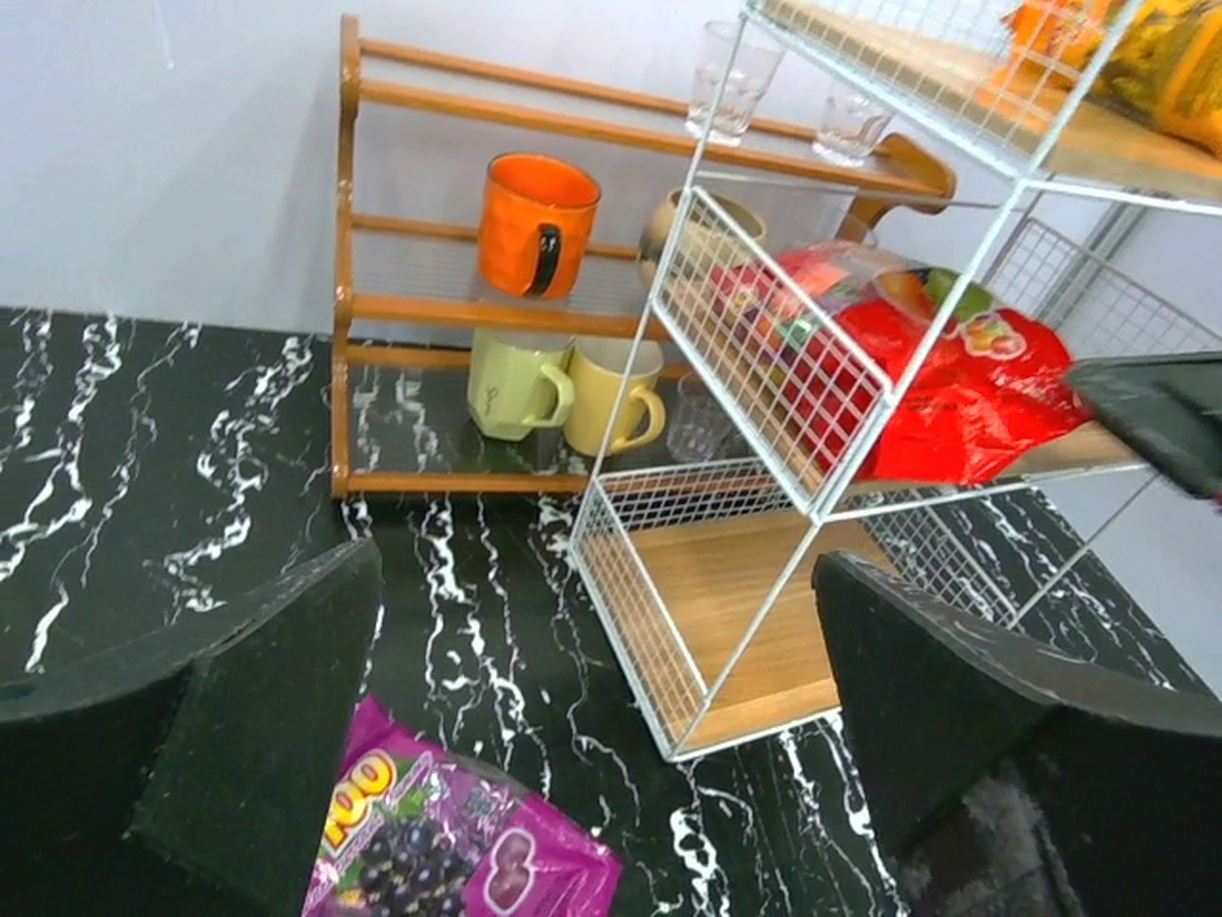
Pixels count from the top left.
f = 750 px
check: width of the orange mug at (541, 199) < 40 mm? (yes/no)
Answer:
no
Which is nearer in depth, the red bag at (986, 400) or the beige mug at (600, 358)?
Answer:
the red bag
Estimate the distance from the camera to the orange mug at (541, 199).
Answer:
583 mm
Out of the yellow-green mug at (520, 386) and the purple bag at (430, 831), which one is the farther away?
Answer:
the yellow-green mug
